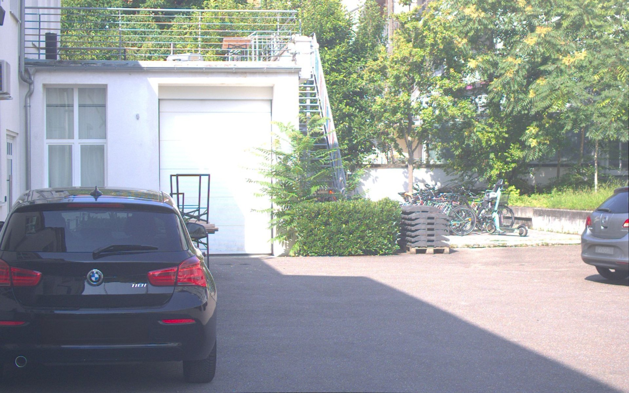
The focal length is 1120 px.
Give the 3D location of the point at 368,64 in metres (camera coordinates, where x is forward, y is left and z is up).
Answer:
(35.37, -1.77, 4.01)

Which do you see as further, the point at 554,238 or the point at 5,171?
the point at 554,238

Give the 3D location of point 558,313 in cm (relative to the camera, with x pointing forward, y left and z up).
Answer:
(1277, -280, -136)

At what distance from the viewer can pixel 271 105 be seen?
24.5 metres

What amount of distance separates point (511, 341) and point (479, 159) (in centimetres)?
2326

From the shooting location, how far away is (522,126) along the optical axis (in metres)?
31.9

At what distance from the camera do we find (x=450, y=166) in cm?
3587

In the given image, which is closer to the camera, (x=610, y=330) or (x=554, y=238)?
(x=610, y=330)

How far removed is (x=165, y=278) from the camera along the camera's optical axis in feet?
25.0

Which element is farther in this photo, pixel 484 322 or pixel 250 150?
pixel 250 150

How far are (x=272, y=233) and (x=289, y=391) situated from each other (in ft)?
53.4

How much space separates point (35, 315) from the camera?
7464 millimetres

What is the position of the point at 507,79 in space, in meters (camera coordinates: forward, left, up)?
(30.98, -5.37, 3.10)

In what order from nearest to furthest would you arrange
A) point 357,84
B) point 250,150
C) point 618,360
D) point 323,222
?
point 618,360 → point 323,222 → point 250,150 → point 357,84

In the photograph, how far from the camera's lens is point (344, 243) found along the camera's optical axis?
72.0 feet

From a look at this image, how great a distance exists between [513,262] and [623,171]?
16.6 metres

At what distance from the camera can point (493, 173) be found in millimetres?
32088

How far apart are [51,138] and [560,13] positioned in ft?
50.9

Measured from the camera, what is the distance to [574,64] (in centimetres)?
2971

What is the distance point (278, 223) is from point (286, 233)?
71cm

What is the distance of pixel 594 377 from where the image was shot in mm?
8847

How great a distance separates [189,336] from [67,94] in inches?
670

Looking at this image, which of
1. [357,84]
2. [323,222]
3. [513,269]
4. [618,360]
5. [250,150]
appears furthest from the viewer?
[357,84]
